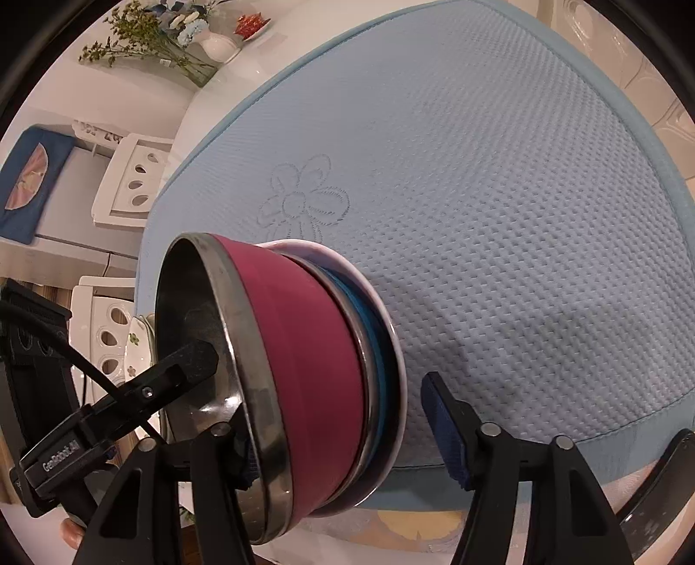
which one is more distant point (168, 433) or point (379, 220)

point (168, 433)

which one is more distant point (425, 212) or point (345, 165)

point (345, 165)

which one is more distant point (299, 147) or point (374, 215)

point (299, 147)

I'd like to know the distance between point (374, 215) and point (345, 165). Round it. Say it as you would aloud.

five centimetres

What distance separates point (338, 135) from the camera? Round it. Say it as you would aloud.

eighteen centimetres

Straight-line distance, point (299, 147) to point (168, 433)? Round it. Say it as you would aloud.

thirty centimetres

